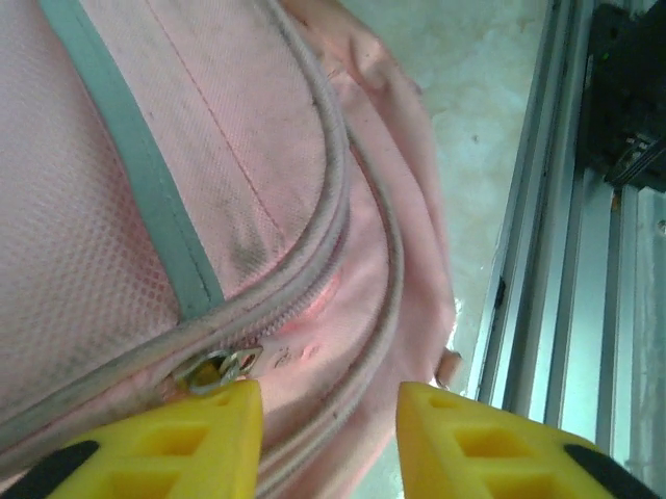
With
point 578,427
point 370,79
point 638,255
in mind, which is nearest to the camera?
point 370,79

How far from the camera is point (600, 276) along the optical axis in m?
0.256

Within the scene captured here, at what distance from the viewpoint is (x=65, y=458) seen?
6.0cm

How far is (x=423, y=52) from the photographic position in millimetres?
314

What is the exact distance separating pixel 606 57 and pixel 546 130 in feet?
0.289

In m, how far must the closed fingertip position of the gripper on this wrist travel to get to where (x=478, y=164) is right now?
0.230

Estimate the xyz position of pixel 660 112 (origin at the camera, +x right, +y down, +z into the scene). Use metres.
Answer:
(0.245, -0.103, 0.297)

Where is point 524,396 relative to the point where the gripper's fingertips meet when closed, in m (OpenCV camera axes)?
(0.105, 0.042, 0.123)

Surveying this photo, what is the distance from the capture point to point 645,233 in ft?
0.905

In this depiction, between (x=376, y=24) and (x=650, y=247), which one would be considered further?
(x=376, y=24)

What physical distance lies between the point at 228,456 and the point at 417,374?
0.091 m

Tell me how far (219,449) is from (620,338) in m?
0.261

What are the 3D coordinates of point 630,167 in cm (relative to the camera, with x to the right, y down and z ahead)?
(21.5, -6.0, 28.7)

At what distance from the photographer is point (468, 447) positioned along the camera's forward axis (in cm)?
7.3

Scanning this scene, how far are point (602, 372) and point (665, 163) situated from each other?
0.167 metres

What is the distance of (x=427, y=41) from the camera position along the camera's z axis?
32.1cm

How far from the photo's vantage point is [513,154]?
0.938 feet

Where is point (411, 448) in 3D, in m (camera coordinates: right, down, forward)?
(0.017, 0.039, 0.081)

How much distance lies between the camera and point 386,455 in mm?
192

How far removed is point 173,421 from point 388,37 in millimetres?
320

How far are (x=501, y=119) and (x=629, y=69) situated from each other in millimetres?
106

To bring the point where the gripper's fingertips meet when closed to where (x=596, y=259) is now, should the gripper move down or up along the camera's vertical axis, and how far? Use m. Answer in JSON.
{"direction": "up", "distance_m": 0.030}

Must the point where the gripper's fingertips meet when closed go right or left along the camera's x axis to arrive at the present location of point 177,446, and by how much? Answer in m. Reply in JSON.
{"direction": "left", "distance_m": 0.028}

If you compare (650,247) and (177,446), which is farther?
(650,247)

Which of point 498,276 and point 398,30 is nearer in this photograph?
point 498,276

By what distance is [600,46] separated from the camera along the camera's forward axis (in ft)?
1.161

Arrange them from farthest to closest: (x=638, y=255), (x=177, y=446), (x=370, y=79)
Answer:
(x=638, y=255), (x=370, y=79), (x=177, y=446)
